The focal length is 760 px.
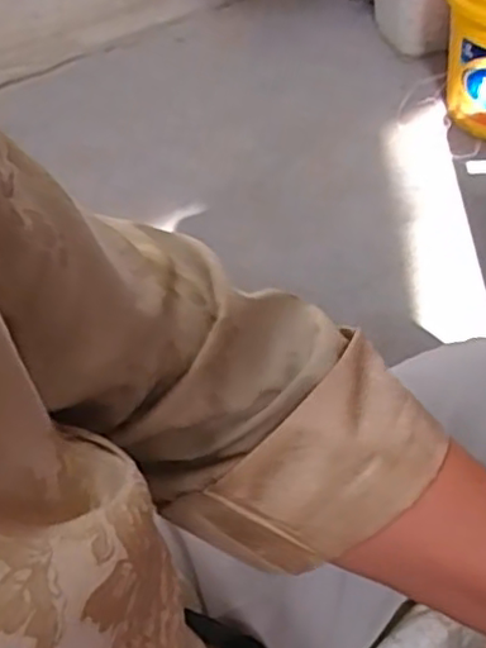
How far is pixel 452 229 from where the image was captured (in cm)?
122.2

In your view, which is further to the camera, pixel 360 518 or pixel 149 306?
pixel 360 518

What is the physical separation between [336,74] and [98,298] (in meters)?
1.445

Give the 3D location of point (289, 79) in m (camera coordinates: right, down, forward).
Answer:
(0.098, -0.497, 1.555)

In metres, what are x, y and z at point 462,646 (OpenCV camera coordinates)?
(0.158, 0.231, 0.522)

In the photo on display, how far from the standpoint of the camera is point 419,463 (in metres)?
0.293

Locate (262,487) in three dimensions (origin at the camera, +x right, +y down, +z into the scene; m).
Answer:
(0.008, 0.065, 0.297)

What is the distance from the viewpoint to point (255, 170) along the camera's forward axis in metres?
1.407

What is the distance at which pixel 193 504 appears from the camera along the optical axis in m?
0.310

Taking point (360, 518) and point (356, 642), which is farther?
point (356, 642)

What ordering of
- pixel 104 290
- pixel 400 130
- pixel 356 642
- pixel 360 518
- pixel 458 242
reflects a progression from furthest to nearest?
pixel 400 130 → pixel 458 242 → pixel 356 642 → pixel 360 518 → pixel 104 290

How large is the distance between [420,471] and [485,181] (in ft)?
3.677

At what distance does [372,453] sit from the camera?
28.9 centimetres

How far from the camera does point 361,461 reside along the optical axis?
29.0 cm

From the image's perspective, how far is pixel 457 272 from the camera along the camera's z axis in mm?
1157

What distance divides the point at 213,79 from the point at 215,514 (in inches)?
55.65

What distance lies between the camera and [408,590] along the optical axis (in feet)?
1.036

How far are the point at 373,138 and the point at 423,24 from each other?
1.009 feet

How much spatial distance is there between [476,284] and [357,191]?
0.291 metres

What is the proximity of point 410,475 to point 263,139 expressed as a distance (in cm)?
121.1

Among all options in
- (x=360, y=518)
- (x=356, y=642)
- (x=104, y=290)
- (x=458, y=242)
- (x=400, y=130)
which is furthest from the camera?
(x=400, y=130)

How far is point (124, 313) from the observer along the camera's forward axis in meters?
0.256
